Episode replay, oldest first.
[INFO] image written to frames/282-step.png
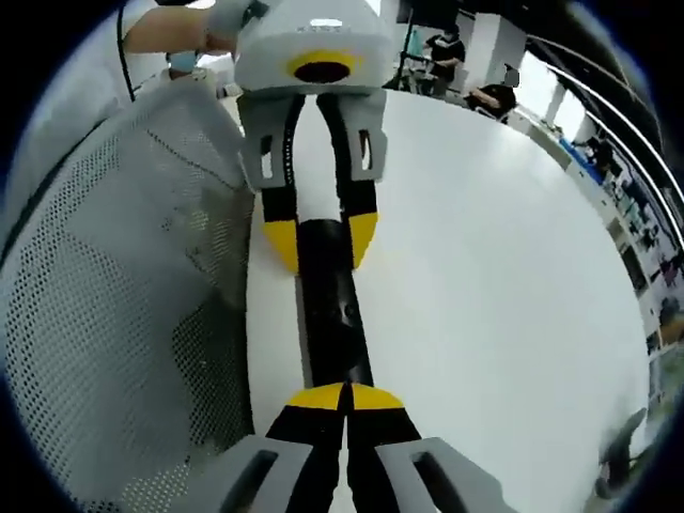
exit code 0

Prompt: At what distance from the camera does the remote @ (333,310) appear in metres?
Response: I'd estimate 0.14 metres.

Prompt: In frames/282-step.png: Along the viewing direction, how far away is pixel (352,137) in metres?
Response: I'd say 0.12 metres.

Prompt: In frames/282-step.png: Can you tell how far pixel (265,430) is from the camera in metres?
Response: Roughly 0.11 metres from the viewpoint.

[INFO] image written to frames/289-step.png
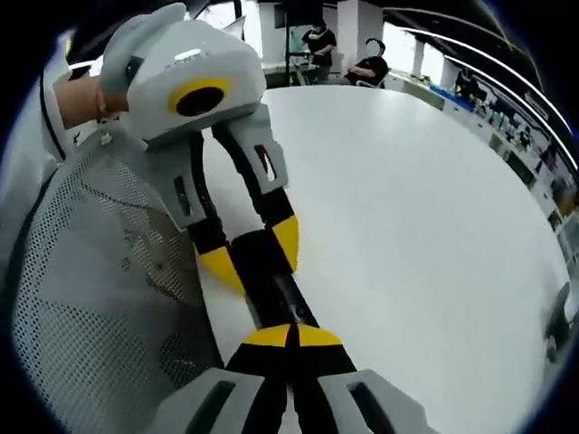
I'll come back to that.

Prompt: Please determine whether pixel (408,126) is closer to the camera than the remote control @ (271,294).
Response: no

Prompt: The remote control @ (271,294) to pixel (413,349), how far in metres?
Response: approx 0.13 metres

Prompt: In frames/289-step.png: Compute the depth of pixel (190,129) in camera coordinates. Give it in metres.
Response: Close to 0.09 metres.

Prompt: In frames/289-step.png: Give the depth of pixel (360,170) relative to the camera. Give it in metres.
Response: The depth is 0.25 metres.

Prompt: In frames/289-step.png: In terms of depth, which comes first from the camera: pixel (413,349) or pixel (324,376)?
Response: Pixel (324,376), I think.

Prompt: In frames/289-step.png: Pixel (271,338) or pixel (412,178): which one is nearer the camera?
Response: Going with pixel (271,338).

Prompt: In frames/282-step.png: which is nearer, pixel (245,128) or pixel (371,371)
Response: The nearer one is pixel (245,128).

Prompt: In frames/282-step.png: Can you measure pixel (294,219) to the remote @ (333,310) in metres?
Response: About 0.06 metres apart.

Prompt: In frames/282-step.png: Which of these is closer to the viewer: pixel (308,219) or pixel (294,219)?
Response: Pixel (294,219), it seems.

